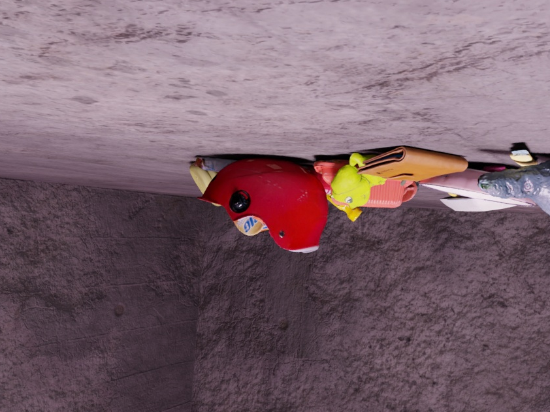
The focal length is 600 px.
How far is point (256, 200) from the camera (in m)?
1.012
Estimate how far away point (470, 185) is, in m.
0.989
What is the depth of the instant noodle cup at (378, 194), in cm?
104.7
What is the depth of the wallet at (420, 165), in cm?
89.4
